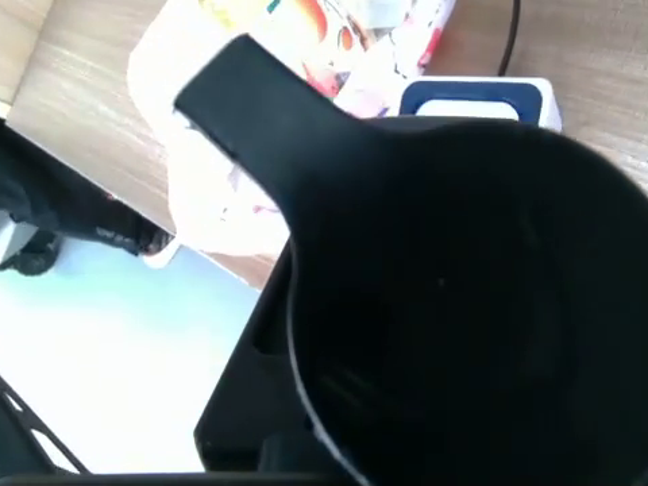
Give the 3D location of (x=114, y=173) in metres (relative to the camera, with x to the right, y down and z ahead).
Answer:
(-0.234, -0.079, 0.512)

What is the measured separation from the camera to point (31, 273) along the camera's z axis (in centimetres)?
185.1

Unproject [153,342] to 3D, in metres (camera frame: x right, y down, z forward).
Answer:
(-0.555, 0.324, 1.487)

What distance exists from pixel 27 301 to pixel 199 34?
1.883 metres

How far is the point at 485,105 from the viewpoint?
24.2 cm

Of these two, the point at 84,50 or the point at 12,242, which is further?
the point at 12,242

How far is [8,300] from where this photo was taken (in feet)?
6.288

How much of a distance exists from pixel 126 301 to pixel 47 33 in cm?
110.1

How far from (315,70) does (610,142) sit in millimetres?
208

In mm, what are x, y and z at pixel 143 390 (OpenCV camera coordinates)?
(-574, 474, 1457)

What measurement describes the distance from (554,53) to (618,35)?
4.0 centimetres

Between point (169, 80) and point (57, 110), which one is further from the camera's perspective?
point (57, 110)

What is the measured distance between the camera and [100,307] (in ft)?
5.423

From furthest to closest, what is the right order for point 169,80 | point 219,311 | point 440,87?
1. point 219,311
2. point 169,80
3. point 440,87

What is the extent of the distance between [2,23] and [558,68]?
2.341ft

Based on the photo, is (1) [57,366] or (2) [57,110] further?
(1) [57,366]

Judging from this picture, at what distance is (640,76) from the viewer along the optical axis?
0.872 ft

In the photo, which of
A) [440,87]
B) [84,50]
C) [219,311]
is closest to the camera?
[440,87]

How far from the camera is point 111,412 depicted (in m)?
1.503

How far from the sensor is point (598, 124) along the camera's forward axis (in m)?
0.273

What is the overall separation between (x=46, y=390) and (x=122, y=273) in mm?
511

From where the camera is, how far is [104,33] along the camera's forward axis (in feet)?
1.919

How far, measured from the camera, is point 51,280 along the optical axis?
1828 millimetres
